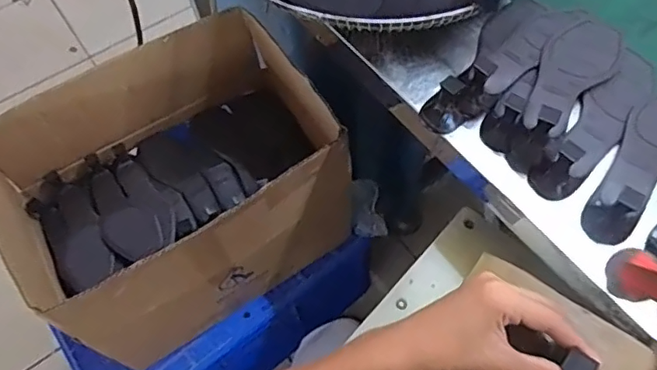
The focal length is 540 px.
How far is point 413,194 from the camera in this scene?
1.257 m

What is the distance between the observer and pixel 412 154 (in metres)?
1.111

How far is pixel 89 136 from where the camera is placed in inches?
34.50

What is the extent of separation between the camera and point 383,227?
39.65 inches

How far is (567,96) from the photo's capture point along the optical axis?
56.4 cm

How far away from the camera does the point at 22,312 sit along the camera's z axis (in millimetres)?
1451

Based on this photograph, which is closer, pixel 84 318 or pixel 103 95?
pixel 84 318

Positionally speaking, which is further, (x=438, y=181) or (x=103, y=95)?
(x=438, y=181)

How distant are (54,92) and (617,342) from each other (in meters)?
0.767

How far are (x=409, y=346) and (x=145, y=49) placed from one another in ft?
2.103

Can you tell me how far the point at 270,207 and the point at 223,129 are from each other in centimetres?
30.7

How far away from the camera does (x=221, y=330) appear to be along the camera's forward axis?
38.73 inches

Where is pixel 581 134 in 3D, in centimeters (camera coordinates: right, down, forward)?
(26.0, -5.2, 55.4)

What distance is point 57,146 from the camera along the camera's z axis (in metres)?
0.860

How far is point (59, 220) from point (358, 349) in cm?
64.1

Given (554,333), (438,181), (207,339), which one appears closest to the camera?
(554,333)

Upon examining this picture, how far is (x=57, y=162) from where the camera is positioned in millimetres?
882

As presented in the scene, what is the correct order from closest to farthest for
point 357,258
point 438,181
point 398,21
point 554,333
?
point 554,333 → point 398,21 → point 357,258 → point 438,181

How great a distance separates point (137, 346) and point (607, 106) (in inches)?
30.01

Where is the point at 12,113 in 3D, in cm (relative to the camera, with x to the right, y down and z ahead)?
(-45.1, -10.2, 78.1)

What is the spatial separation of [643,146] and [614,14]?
22.3 cm

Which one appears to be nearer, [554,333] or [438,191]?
[554,333]

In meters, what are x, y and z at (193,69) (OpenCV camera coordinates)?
(-0.221, -0.191, 0.893)
